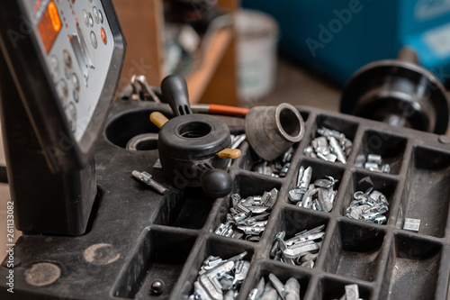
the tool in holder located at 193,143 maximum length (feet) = 0.6
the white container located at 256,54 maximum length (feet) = 0.9
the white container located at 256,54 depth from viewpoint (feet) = 8.9
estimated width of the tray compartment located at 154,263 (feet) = 0.2
